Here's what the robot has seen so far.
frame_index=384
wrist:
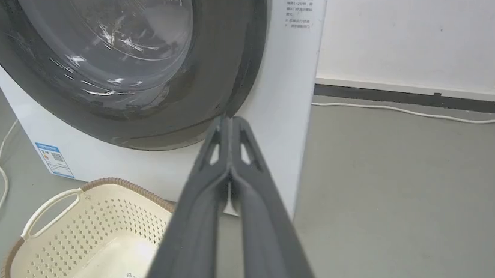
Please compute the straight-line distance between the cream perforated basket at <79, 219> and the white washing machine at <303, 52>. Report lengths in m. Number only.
0.502
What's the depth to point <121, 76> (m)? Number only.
0.476
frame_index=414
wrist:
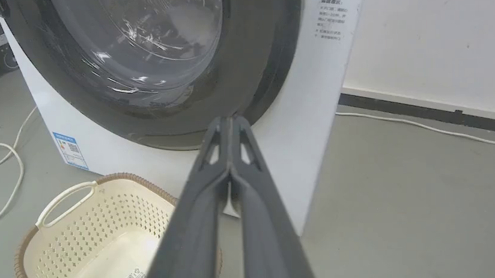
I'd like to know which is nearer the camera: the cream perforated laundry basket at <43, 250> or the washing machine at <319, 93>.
washing machine
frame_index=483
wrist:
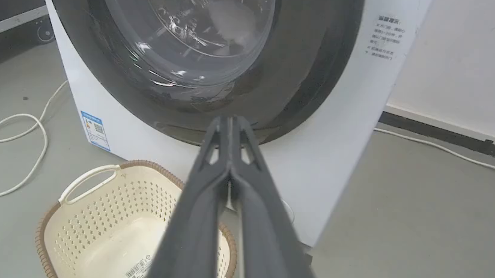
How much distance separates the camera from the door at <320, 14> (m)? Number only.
0.288
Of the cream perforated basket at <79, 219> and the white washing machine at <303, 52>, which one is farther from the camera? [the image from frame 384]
cream perforated basket
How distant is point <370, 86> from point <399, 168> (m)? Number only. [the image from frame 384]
0.289
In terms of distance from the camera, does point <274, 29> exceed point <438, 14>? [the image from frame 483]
Nope.
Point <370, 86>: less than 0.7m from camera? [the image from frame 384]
Nope.
